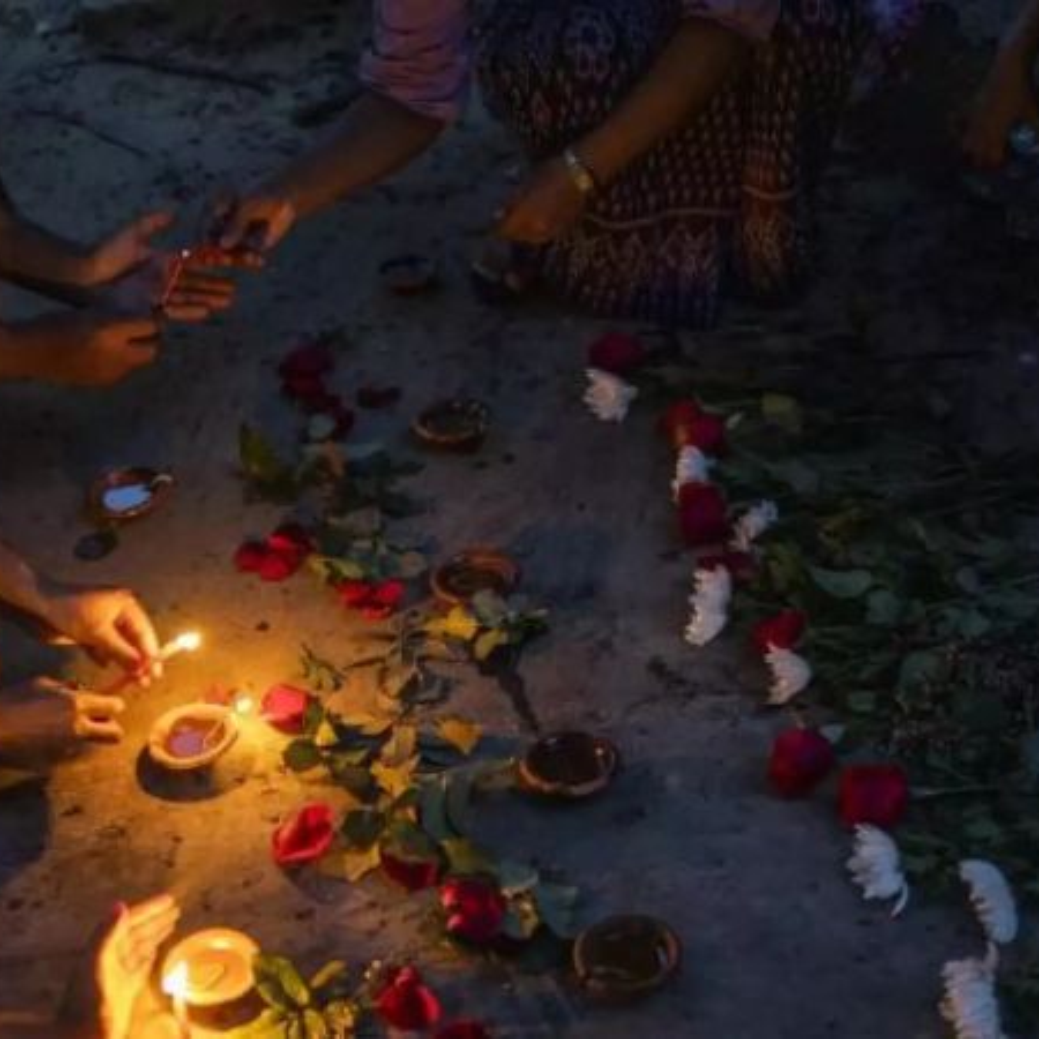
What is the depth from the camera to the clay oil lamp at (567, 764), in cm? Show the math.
Edges: (516, 765), (618, 764)
Actual size across the view ≈ 18.1 cm
Apparent size = √((618 - 516)² + (765 - 764)²) = 102 px
Focal length ≈ 1970 px
Depth = focal length · actual size / apparent size = 1970 · 18.1 / 102 = 349.6 cm
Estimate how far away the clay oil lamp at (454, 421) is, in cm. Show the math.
Edges: (410, 424), (487, 424)
Actual size across the view ≈ 17.2 cm
Apparent size = 487 - 410 = 77 px
Depth = focal length · actual size / apparent size = 1970 · 17.2 / 77 = 440.1 cm
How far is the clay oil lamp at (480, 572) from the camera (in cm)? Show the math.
Edges: (431, 586), (517, 566)
Actual size across the view ≈ 18.1 cm
Apparent size = √((517 - 431)² + (586 - 566)²) = 88 px
Depth = focal length · actual size / apparent size = 1970 · 18.1 / 88 = 405.2 cm
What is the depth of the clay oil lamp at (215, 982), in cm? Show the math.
Edges: (209, 927), (209, 1038)
Actual size across the view ≈ 18.0 cm
Apparent size = 1038 - 927 = 111 px
Depth = focal length · actual size / apparent size = 1970 · 18.0 / 111 = 319.5 cm
